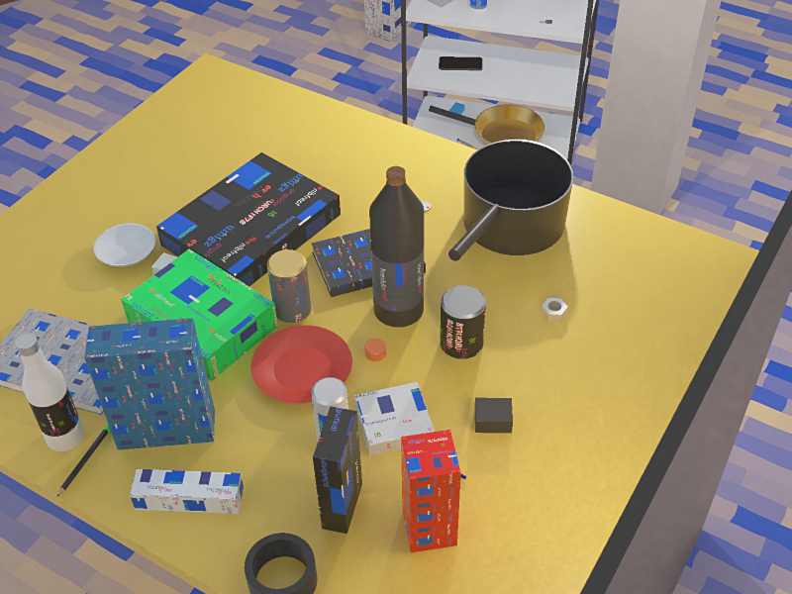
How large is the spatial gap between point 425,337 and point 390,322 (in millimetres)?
66

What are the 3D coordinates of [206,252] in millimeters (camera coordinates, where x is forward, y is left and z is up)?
(1878, 340, 79)

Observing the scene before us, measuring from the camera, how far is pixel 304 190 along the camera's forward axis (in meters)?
1.991

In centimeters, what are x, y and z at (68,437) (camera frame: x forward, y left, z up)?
(163.0, 50.9, -21.8)

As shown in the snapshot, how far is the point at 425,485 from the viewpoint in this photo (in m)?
1.394

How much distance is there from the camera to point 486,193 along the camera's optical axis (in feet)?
6.721

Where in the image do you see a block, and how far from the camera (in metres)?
(493, 415), 1.646 metres

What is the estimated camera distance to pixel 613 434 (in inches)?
65.13

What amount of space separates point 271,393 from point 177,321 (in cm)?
24.0

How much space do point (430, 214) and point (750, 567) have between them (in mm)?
1229

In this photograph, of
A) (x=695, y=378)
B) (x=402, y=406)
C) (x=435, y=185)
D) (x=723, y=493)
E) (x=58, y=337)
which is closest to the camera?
(x=695, y=378)

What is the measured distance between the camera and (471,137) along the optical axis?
3.640 meters

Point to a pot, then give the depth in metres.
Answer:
[514,187], 2.060 metres

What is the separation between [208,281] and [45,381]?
36.7cm

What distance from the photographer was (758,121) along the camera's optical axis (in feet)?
12.141

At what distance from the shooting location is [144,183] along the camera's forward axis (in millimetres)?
2092

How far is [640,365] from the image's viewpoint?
68.86 inches

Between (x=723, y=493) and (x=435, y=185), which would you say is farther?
(x=723, y=493)

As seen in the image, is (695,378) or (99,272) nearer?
(695,378)
